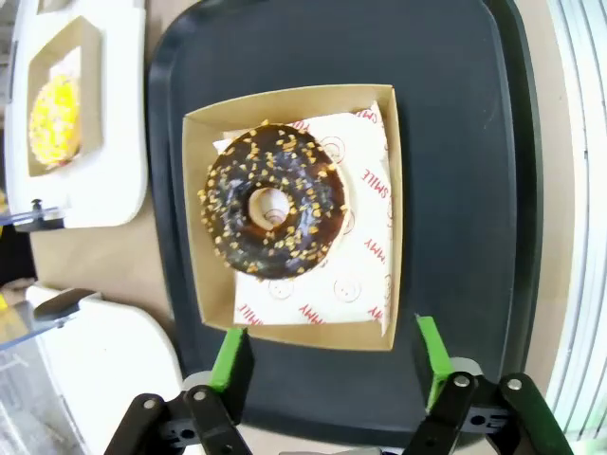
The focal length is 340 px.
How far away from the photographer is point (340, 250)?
20.7cm

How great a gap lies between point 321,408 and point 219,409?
0.607ft

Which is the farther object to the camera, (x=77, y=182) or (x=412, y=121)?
(x=77, y=182)

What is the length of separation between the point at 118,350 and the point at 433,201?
0.334 m

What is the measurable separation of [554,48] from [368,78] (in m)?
0.122

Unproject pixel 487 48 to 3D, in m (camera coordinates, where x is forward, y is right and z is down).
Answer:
(0.165, 0.110, -0.110)

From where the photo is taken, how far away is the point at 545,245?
0.170 m

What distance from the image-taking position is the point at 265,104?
18.6 cm

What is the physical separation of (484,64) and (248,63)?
0.155 metres

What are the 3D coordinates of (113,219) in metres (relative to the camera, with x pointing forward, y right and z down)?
(0.257, -0.158, -0.011)

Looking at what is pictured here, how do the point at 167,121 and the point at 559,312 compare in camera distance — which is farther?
the point at 167,121

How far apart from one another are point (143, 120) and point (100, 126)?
0.242ft

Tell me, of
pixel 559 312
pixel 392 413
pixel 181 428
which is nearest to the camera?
pixel 181 428

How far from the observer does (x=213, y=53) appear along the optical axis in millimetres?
226

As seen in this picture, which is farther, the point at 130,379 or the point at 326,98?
the point at 130,379

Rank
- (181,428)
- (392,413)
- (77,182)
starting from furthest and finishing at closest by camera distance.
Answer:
(77,182)
(392,413)
(181,428)

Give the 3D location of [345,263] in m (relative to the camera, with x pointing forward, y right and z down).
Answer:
(0.208, 0.026, 0.019)

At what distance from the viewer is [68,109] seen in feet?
0.838

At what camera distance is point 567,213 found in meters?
0.163

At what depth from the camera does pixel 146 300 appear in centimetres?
29.3

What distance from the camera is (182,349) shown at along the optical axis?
0.273m

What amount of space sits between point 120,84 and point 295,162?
199 millimetres

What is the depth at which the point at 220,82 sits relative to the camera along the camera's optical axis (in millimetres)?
228
